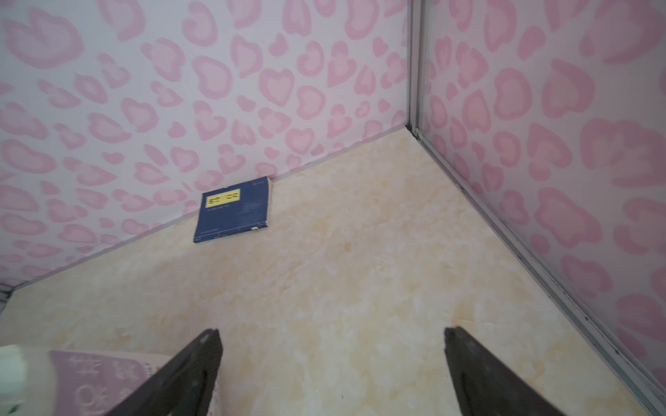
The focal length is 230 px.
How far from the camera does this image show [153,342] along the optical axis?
433mm

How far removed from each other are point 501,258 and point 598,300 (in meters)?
0.124

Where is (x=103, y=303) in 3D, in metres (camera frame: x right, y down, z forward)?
(-0.504, 0.196, 0.515)

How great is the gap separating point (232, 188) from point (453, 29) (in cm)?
55.6

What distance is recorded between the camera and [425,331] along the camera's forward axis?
34.0 centimetres

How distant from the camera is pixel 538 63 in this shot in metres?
0.296

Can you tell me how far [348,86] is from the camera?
523 mm

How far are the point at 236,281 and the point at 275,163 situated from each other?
289 millimetres

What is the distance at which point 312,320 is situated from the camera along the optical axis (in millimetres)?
387

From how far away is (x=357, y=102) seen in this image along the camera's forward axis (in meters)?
0.555

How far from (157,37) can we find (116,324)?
1.700ft

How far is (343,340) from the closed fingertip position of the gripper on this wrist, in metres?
0.300

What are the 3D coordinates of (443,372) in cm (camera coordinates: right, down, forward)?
(15.0, 20.3, 30.9)

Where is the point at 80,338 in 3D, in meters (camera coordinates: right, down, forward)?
(-0.515, 0.249, 0.478)

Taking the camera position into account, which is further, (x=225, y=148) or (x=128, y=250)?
(x=128, y=250)

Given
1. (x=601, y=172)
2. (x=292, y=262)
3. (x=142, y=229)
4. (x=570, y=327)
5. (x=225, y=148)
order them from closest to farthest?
(x=601, y=172), (x=570, y=327), (x=292, y=262), (x=225, y=148), (x=142, y=229)

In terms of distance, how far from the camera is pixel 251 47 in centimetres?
42.8

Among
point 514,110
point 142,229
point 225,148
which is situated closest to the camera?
point 514,110

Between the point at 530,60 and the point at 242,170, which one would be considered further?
the point at 242,170

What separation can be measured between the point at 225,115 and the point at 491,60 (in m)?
0.493

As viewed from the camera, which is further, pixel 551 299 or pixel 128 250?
pixel 128 250

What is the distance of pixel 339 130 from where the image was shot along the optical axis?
59.4 centimetres

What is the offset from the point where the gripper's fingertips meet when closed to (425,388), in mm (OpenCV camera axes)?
(125, 170, 210)

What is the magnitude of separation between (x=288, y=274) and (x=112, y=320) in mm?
390

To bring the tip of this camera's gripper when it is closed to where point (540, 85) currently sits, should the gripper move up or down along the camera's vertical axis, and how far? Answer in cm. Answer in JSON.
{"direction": "up", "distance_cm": 20.2}

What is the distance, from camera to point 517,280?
347 mm

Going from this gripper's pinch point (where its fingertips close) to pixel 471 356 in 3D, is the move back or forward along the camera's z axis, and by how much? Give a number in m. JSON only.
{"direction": "back", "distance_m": 0.018}
